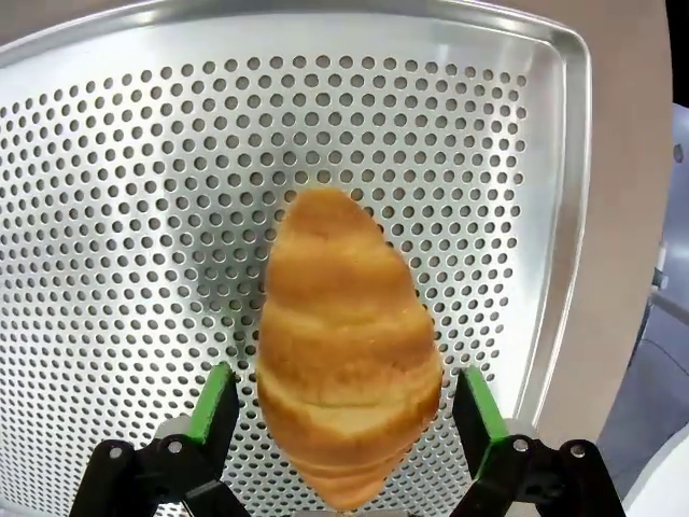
Is the croissant @ 345,334 more remote from the camera than pixel 208,236? Return a boolean.
=> false
Which one is closer to the lens, pixel 410,391 or pixel 178,315, in this image?
=> pixel 410,391
what is distance between the perforated tray @ 129,163 and the croissant @ 345,334
Spell it out.
=> ten centimetres
What's the depth to pixel 306,476? Spell it out.
=> fourteen centimetres
Find the depth of the perforated tray @ 129,163. Spell it out.
=> thirteen centimetres
If you stretched a string from pixel 208,236 straight to pixel 364,40, how long would it be? Spell it out.
=> nine centimetres
How far away does pixel 103,280 sit from the point where this was shot? Spell it out.
=> fourteen centimetres
At what distance from the camera does pixel 364,40 appear? Spell it out.
=> twelve centimetres
